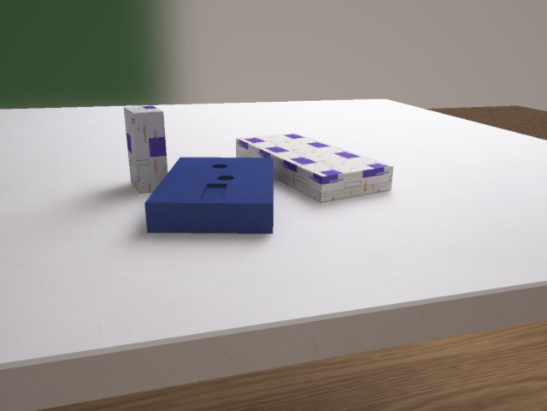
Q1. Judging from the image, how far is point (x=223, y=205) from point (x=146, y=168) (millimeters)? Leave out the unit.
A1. 127

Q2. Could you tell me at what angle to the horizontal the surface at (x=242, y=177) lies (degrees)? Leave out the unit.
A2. 0

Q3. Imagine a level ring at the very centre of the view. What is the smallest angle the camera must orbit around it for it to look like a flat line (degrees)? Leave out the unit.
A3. 20

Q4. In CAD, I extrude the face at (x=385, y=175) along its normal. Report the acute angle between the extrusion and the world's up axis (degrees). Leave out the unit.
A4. 90

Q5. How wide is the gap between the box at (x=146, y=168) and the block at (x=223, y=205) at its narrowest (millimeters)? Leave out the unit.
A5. 5

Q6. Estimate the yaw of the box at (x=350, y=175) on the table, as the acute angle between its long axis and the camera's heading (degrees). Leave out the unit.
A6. 29

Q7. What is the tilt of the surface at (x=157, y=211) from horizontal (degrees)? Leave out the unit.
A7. 90

